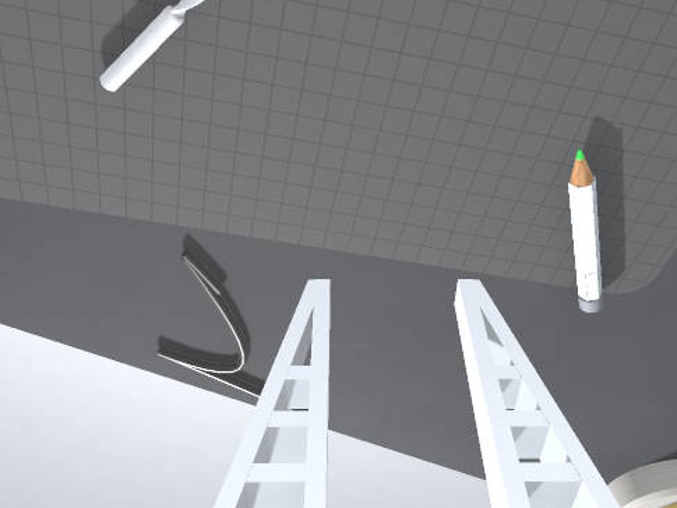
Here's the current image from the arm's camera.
excess range of the pencil at column 585, row 235 relative to pixel column 97, row 6 ... 0.051 m
depth reading for pixel column 610, row 69 ... 0.236 m
estimated 3D distance, the pencil at column 585, row 235 to pixel column 140, row 299 ... 0.204 m
pixel column 236, row 145 depth from viewpoint ... 0.260 m
pixel column 140, row 299 or pixel column 330, row 200 nearer camera ... Pixel column 330, row 200
farther from viewpoint pixel column 71, row 166 vs pixel column 482, row 25 ... Pixel column 71, row 166
estimated 3D distance, pixel column 482, row 25 to pixel column 97, row 6 ... 0.131 m
